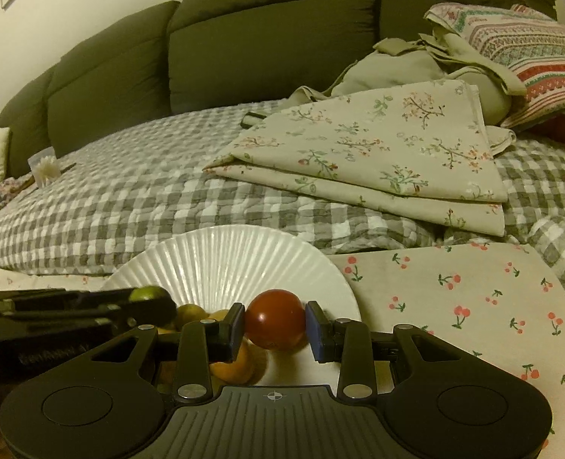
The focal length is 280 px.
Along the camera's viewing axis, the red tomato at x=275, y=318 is 133 millimetres out.
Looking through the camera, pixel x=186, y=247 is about 237 millimetres away.
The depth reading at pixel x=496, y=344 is 132 millimetres.
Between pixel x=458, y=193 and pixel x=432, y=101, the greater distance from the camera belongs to pixel x=432, y=101.
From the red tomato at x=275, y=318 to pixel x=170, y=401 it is 84 millimetres.
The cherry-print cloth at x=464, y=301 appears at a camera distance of 166 millimetres.
